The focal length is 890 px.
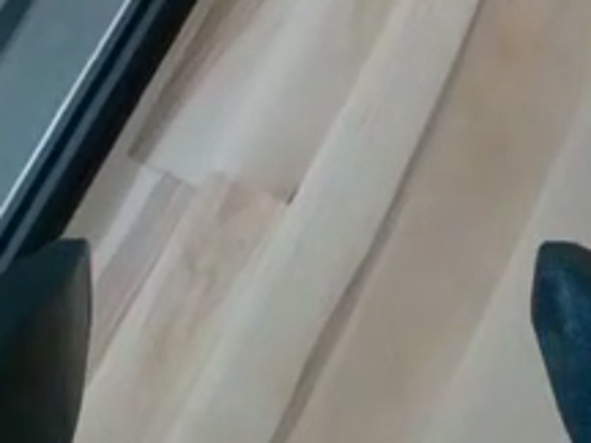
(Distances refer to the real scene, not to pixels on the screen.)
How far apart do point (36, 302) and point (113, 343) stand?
293 mm

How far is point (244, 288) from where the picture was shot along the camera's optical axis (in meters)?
0.35

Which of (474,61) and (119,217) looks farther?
(119,217)

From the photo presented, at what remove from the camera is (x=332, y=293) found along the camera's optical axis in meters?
0.34

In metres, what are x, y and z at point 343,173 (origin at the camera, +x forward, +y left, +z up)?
(0.355, -0.018, 0.020)

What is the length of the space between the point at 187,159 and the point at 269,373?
103 millimetres

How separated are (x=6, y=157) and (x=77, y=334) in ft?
5.64

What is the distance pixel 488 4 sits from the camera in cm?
35.5

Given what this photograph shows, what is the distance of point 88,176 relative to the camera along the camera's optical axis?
1.320 feet

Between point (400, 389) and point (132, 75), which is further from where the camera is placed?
point (132, 75)

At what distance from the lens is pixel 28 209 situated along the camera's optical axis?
1.283ft

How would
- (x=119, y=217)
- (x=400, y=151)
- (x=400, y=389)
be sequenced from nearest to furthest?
(x=400, y=389) < (x=400, y=151) < (x=119, y=217)

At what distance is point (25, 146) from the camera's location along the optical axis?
5.633 ft

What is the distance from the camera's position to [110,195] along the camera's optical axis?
396mm

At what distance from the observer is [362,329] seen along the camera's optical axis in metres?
0.33

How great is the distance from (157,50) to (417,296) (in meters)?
0.17

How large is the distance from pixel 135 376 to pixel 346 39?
165 millimetres

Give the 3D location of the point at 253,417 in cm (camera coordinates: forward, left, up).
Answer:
(33.7, 1.7, -7.1)

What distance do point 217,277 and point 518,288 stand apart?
0.12 m

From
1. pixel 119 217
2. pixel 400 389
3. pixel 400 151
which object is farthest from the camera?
pixel 119 217

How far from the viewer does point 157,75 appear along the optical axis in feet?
1.34

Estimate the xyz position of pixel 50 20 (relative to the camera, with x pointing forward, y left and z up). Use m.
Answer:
(1.808, 0.519, 0.423)
